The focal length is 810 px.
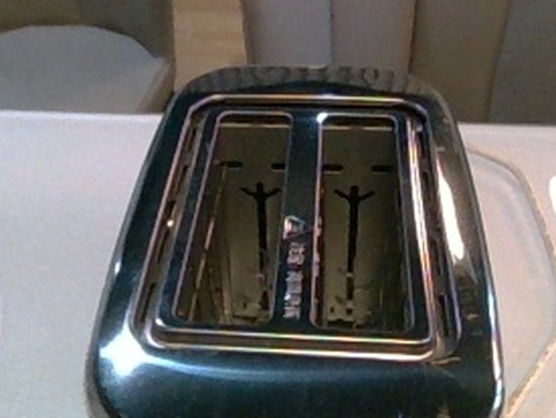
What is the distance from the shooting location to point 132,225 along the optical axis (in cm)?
35.4

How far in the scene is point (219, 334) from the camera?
30.6cm

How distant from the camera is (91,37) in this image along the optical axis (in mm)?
1463

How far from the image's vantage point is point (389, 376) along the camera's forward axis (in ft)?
0.95

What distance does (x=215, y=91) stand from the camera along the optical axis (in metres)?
0.43

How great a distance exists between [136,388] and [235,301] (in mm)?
152

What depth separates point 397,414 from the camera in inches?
11.05

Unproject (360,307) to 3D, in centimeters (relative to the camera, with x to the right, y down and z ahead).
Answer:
(4.8, 5.7, 48.1)

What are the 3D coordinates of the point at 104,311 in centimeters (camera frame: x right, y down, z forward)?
(-6.7, 3.9, 31.7)

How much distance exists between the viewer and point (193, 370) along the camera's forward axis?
293mm

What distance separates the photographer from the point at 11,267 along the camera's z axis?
0.61 meters

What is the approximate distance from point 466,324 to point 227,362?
0.293ft

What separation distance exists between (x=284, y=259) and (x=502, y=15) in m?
0.85

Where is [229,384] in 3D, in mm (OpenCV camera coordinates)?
(-17, 61, 289)

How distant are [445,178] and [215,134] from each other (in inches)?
4.61

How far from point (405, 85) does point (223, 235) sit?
0.13m

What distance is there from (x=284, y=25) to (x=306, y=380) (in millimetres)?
818

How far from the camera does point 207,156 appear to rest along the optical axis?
0.39 m
